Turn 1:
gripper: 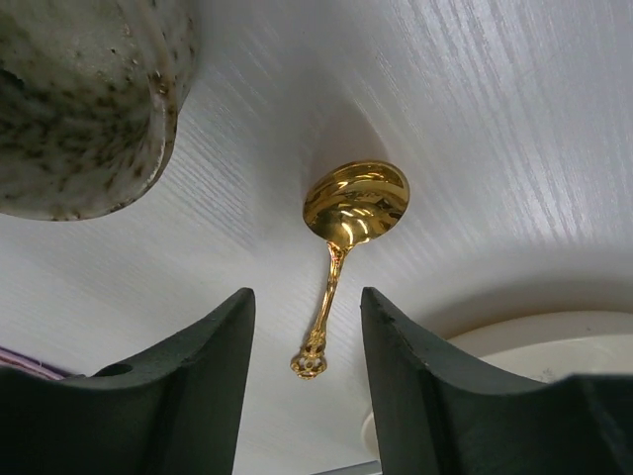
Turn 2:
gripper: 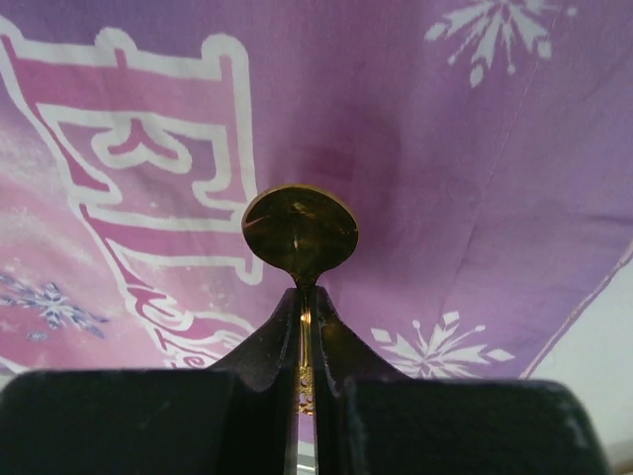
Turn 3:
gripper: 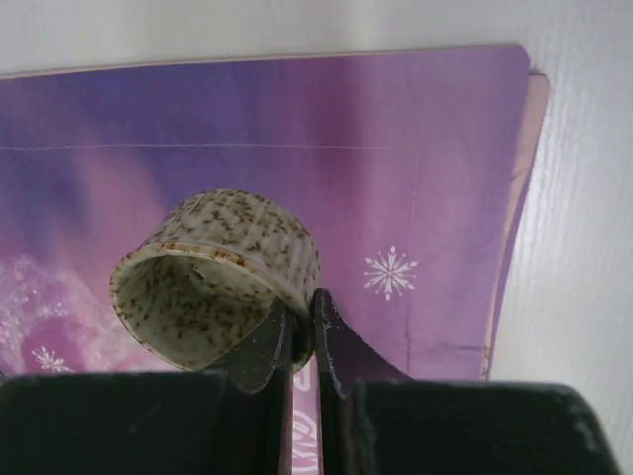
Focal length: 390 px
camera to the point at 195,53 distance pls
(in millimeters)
203 millimeters
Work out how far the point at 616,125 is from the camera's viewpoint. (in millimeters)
176 millimeters
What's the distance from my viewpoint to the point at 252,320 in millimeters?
162 millimeters
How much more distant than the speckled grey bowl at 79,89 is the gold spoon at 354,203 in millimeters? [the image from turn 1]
28 millimeters
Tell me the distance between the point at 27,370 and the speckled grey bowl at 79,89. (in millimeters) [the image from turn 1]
188 millimeters
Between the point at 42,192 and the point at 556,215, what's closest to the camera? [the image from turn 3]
The point at 556,215
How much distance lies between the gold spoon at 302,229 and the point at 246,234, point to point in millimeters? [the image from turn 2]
19 millimeters
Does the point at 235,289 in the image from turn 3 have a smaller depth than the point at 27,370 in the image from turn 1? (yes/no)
Yes
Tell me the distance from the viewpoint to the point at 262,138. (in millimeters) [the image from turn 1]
124 millimeters
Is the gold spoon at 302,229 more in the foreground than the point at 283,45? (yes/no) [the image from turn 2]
No
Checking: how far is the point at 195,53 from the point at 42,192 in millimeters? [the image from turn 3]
158 millimeters
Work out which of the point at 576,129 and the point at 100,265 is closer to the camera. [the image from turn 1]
The point at 576,129
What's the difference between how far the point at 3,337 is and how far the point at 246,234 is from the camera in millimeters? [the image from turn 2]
140 millimeters
